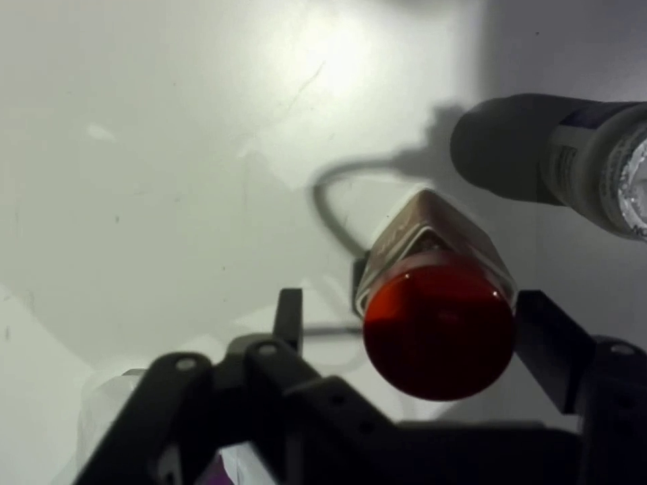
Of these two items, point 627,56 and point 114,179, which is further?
point 114,179

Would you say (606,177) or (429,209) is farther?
(429,209)

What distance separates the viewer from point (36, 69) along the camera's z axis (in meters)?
0.256

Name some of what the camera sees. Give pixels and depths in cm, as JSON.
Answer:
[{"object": "tabletop", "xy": [156, 168], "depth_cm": 26.0}]

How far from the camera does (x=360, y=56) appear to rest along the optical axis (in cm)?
22.6

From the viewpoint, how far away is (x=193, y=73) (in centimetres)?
24.2

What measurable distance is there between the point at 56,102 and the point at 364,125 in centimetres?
16.3

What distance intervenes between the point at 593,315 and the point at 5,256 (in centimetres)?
32.5

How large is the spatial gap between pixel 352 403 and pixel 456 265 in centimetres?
6.2

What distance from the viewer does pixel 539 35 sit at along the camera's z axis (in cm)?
21.1

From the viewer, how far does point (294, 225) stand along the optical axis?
25.4 cm

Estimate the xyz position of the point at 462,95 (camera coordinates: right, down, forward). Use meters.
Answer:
(0.062, -0.066, 0.223)

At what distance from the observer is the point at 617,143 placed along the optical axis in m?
0.152

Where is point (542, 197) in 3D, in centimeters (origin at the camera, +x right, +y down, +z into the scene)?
(10.1, -2.1, 22.8)

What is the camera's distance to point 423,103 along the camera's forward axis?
8.92 inches

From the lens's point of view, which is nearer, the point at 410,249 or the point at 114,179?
the point at 410,249

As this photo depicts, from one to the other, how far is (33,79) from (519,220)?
0.841ft

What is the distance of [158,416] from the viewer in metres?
0.094
